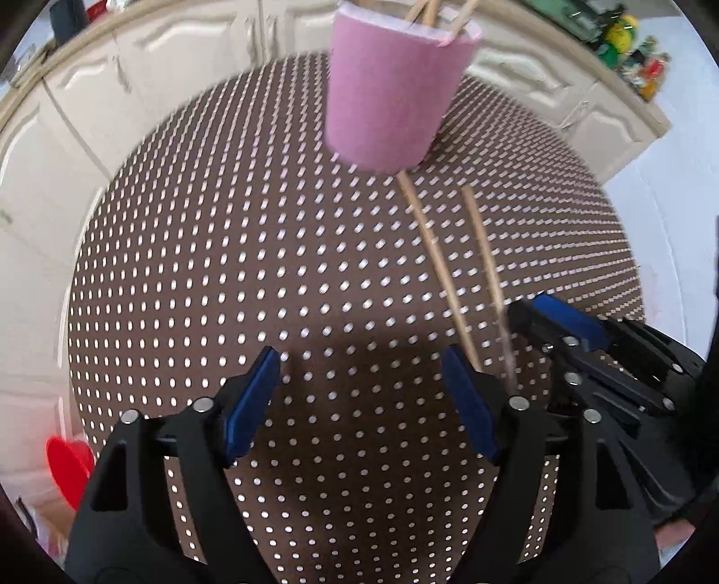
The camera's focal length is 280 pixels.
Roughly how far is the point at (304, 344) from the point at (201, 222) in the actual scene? 10.1 centimeters.
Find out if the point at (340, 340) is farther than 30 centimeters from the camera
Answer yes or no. No.
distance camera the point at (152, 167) 16.1 centimeters.
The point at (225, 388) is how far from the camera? 8.3 centimeters.
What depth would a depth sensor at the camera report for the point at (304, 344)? 14.0 centimeters.
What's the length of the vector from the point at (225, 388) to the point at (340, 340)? 7.1 centimeters.
